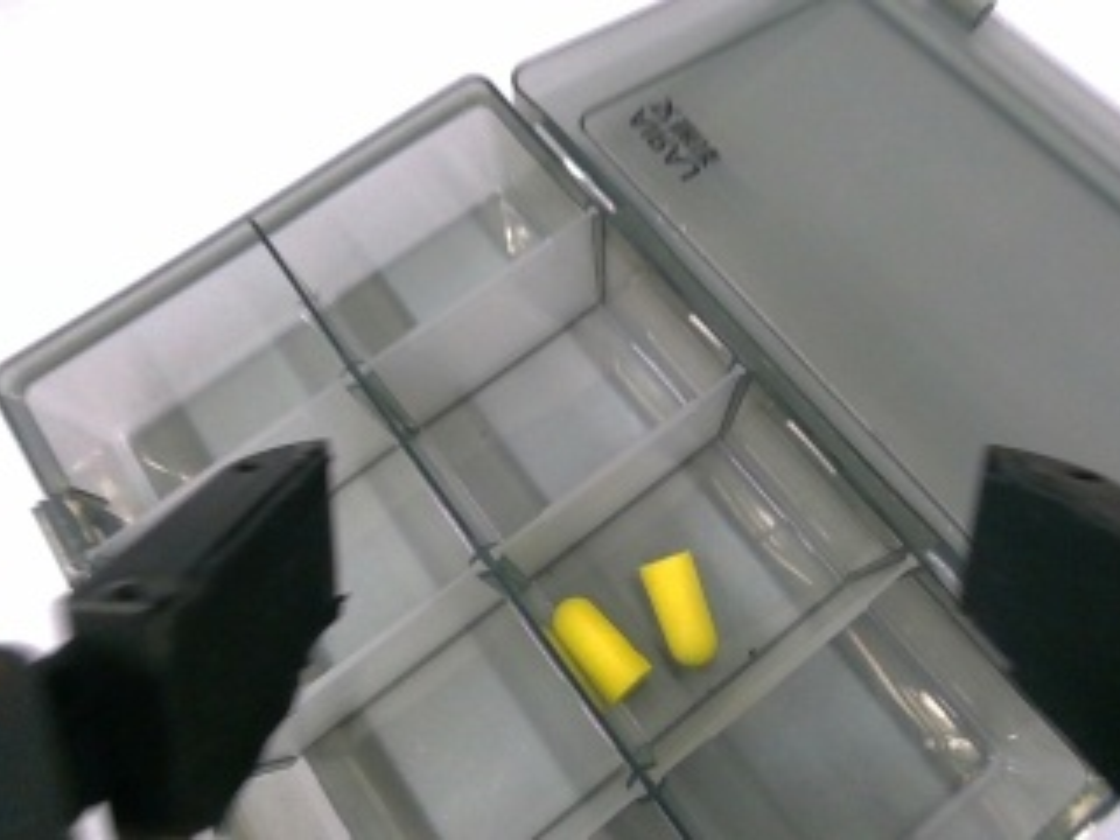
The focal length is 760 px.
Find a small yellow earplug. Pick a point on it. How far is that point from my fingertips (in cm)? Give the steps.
Where the fingertips would meet: pixel (632, 464), depth ≈ 11.2 cm
Small yellow earplug: pixel (670, 575), depth ≈ 16.8 cm
Forward = object depth - fingertip depth = 16.8 - 11.2 = 5.6 cm
Right of the fingertips ≈ 1.3 cm
Down from the fingertips ≈ 2.8 cm
Straight-line distance = √(forward² + right² + down²) = √(5.6² + 1.3² + 2.8²) = 6.4 cm
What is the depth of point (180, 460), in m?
0.197
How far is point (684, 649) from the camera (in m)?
0.167
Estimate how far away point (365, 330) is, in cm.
20.7
